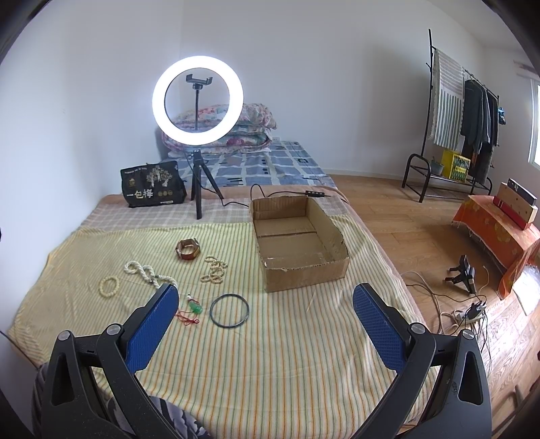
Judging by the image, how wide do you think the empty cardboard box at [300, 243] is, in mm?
Roughly 186 mm.
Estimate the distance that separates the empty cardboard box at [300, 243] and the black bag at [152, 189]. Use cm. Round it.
It comes to 52 cm.
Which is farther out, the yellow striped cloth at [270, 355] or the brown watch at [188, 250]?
Probably the brown watch.
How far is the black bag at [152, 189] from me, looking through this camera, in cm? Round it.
63 cm.
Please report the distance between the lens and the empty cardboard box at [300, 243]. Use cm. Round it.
I'd estimate 48 cm.
